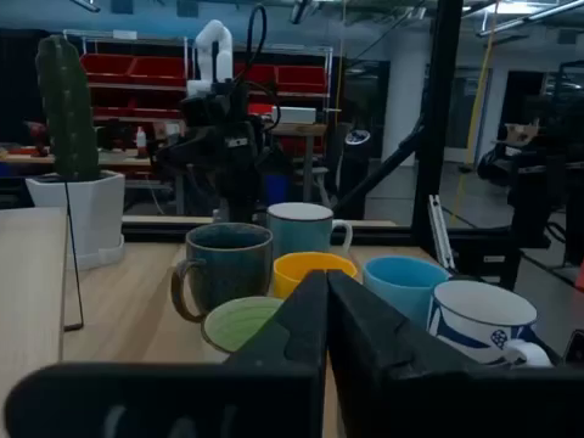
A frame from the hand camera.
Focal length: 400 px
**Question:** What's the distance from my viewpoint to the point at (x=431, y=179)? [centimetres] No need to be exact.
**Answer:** 77 centimetres

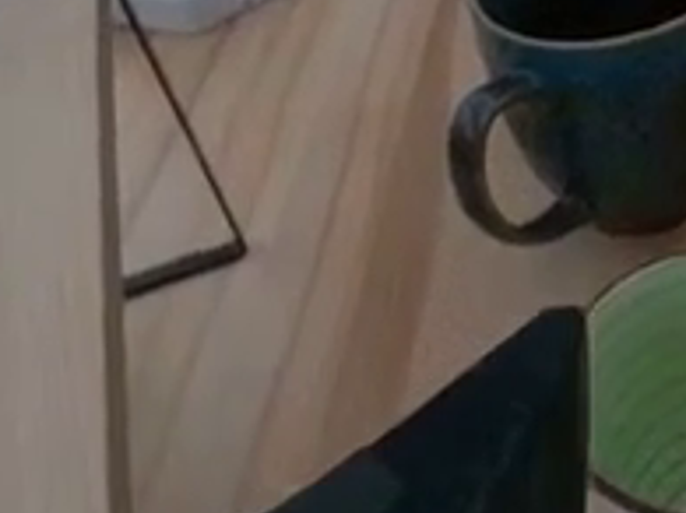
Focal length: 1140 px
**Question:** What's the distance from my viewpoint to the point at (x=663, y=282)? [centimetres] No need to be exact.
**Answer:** 30 centimetres

